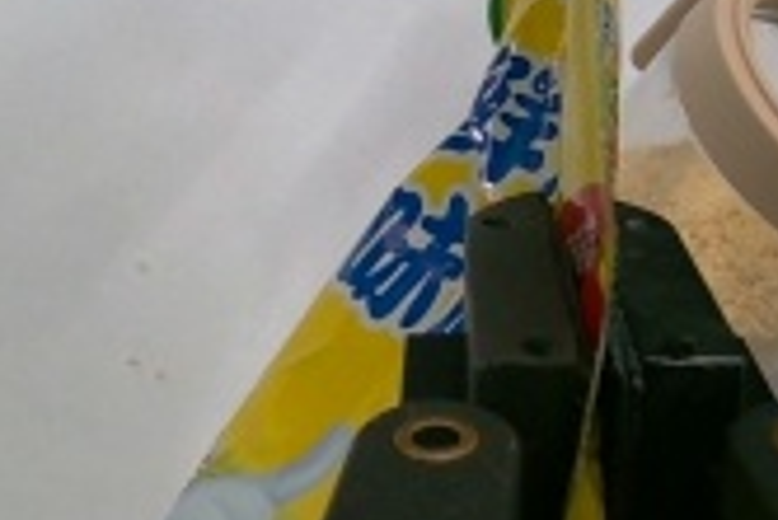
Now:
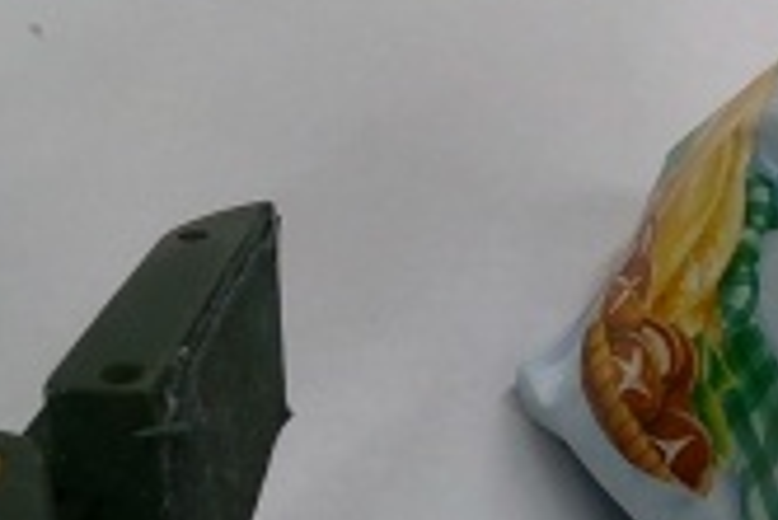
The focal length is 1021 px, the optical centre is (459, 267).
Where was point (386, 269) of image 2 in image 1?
out of view
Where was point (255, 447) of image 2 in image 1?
on the gripper
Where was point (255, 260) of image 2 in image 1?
on the gripper
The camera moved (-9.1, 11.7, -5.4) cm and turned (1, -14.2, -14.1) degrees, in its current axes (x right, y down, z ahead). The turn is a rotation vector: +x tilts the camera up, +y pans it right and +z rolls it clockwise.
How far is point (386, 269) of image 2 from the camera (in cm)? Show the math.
Same point in image 1: out of view, so can't triangulate
Depth by eye ≈ 19.5 cm
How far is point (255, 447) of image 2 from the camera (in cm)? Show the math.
Same point in image 1: it moves with the camera, so can't triangulate
Depth by eye ≈ 9.1 cm
